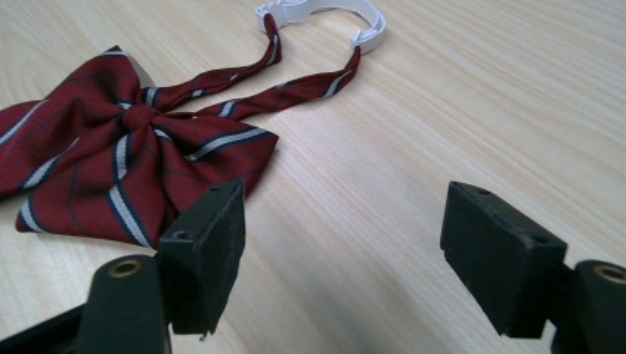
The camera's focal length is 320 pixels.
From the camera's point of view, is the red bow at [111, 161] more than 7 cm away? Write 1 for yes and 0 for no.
1

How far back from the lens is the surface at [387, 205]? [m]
0.143 m.

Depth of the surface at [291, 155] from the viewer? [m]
0.156 m.

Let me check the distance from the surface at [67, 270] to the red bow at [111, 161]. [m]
0.048 m.

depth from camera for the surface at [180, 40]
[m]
0.197 m.

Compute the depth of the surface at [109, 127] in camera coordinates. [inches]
5.9 in.

